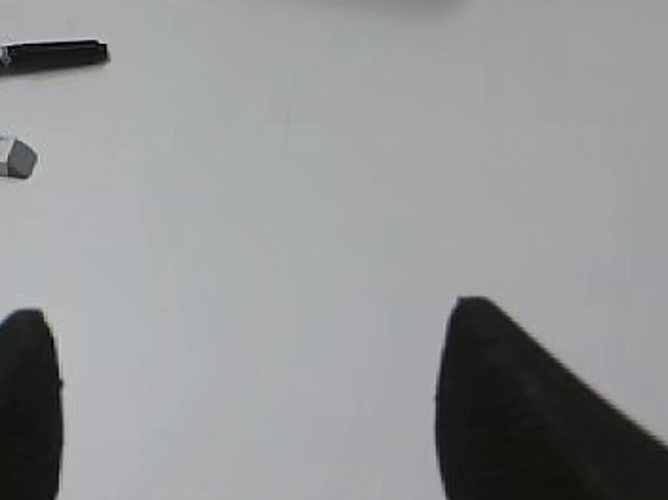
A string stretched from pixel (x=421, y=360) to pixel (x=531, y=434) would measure 296 millimetres.
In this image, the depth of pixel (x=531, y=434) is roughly 93 millimetres.
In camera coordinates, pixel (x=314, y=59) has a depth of 476 millimetres.
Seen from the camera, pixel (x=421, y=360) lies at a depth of 388 millimetres.
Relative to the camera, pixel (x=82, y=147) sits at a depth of 420 millimetres.
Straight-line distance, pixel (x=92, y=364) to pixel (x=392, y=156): 173 millimetres.
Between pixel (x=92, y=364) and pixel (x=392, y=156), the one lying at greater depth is pixel (x=392, y=156).
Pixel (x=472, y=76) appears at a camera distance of 486 millimetres.
